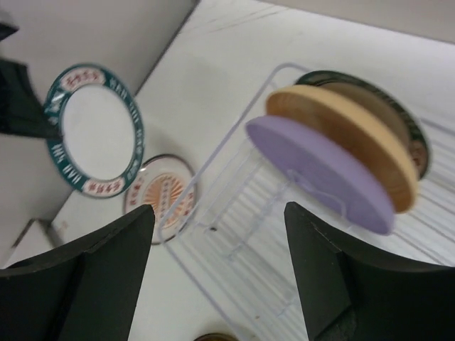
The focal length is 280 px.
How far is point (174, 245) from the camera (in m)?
0.51
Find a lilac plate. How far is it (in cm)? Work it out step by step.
Position in the image: (321, 167)
Opposite edges: (258, 118), (392, 222)
Apparent span = sqrt((392 - 258)^2 + (222 - 118)^2) = 170 px
Real span ≈ 15.9 cm
Distance from the camera = focal length * real span / apparent span = 280 * 15.9 / 170 = 26.2 cm
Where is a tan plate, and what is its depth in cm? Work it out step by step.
Position in the image: (329, 113)
Opposite edges: (285, 87), (416, 187)
Apparent span = sqrt((416 - 285)^2 + (187 - 87)^2) = 165 px
Real span ≈ 14.9 cm
Distance from the camera = focal length * real span / apparent span = 280 * 14.9 / 165 = 25.3 cm
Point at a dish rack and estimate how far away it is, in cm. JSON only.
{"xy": [231, 249], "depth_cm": 46.0}
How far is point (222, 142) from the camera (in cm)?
52.0
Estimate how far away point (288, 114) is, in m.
0.31
